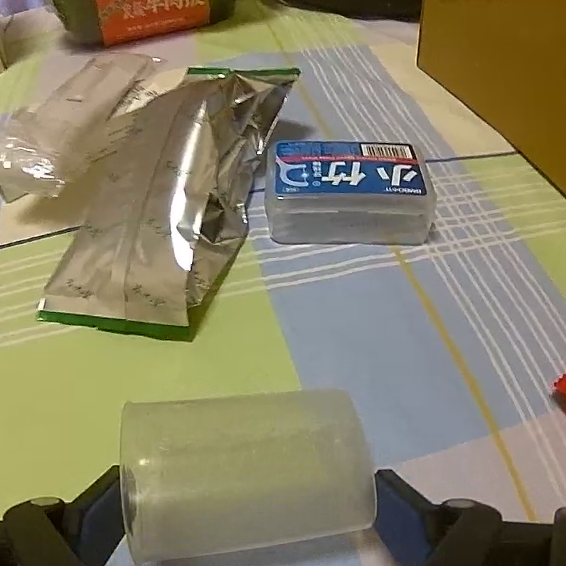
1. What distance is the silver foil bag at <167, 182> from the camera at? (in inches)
9.1 in
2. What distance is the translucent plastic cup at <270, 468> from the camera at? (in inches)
5.5 in
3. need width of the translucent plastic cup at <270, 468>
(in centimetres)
4.3 cm
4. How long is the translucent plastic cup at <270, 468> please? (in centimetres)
6.8 cm
